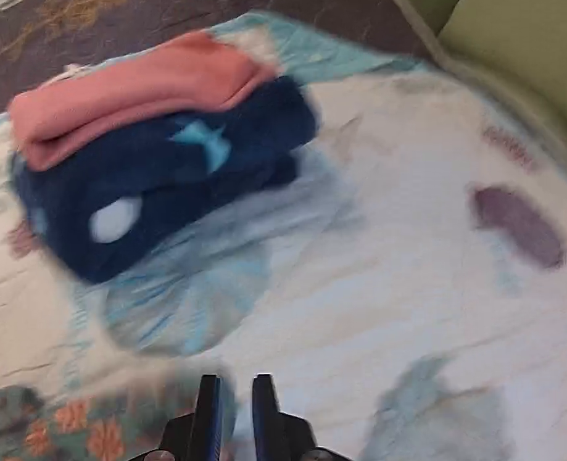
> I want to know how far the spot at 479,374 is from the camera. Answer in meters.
0.161 m
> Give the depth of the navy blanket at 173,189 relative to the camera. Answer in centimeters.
23.3 cm
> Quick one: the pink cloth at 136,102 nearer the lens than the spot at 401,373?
no
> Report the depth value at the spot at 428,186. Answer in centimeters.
31.0 cm
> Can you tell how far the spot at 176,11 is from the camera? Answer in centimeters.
73.2 cm
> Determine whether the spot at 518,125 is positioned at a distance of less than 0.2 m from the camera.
no
